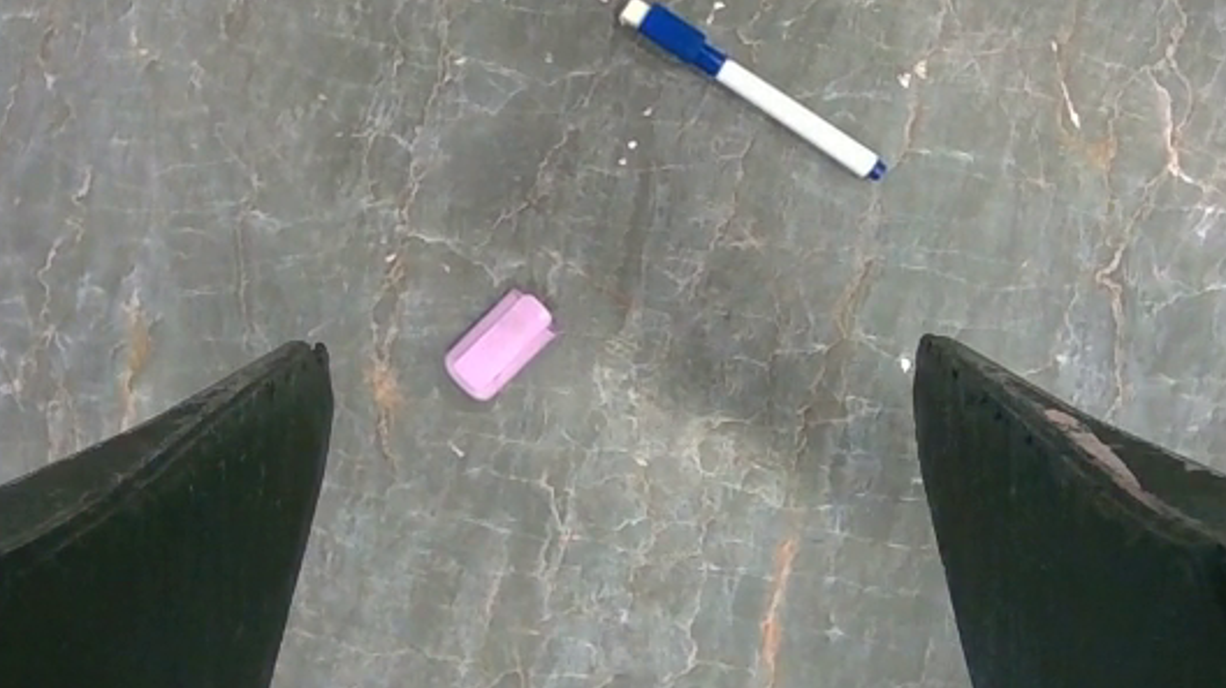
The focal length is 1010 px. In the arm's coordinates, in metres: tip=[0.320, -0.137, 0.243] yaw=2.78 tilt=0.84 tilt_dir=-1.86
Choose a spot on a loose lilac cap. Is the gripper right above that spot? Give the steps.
Loose lilac cap: pixel (501, 346)
Where the gripper would land: (675, 255)
Gap right in the image ≈ -0.063 m
Gap up in the image ≈ -0.032 m
Image right, in the arm's axes = (cos(yaw), sin(yaw)) = (cos(2.78), sin(2.78)) = (-0.935, 0.354)
Image up, in the arm's axes = (-sin(yaw), cos(yaw)) = (-0.354, -0.935)
Move = gap right · image right + gap up · image up = -0.063 · (-0.935, 0.354) + (-0.032) · (-0.354, -0.935) = (0.070, 0.008) m
Goal = tip + move = (0.320, -0.137) + (0.070, 0.008) = (0.390, -0.129) m
Length of the move = √(0.070² + 0.008²) = 0.070 m
Lined up (within 0.02 m)? 0.070 ≥ 0.02, so no
